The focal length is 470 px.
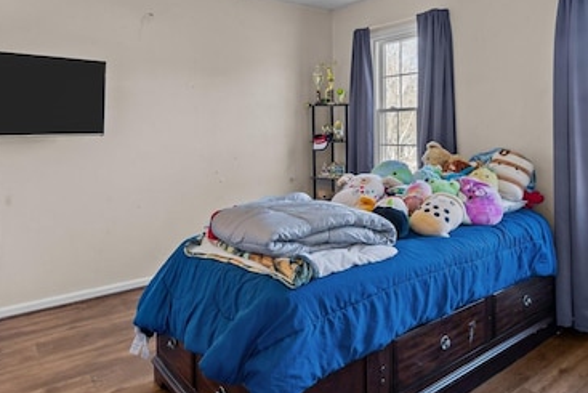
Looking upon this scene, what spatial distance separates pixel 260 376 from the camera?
160 centimetres

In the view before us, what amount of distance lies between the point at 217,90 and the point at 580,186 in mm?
3007

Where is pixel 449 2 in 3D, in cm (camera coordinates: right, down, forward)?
(123, -153, 344)

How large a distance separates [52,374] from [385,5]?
365cm

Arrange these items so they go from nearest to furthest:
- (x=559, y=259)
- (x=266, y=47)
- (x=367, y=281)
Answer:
(x=367, y=281) < (x=559, y=259) < (x=266, y=47)

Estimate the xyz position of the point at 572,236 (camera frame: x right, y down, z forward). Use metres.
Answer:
(1.74, 0.25, 2.75)

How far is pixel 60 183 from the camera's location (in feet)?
12.0

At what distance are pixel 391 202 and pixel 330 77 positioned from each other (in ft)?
8.24

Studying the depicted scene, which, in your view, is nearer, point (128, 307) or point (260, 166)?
point (128, 307)

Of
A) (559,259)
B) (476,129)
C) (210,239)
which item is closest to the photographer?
(210,239)

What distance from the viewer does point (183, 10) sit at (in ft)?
13.0

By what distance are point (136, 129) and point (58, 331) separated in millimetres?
1544

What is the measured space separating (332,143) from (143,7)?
2123mm

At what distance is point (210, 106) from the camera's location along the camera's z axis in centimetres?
419

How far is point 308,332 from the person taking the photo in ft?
5.42

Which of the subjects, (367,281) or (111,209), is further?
(111,209)

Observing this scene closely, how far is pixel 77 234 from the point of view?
375cm

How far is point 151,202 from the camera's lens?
4.03 meters

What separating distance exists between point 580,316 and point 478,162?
3.75 feet

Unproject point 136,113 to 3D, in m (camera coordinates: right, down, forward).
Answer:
(-1.24, -0.68, 3.86)

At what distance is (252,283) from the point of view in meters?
1.80

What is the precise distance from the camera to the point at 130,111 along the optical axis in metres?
3.84

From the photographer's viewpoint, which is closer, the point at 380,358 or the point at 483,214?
the point at 380,358
